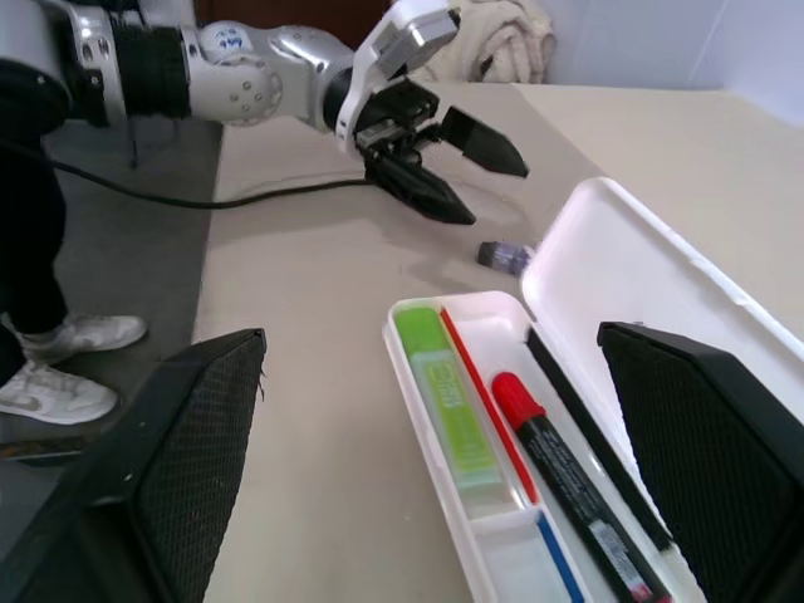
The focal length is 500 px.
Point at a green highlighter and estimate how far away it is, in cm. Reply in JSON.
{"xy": [434, 361], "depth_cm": 27.6}
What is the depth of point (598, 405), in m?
0.266
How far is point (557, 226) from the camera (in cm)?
29.8
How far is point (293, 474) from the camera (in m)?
0.235
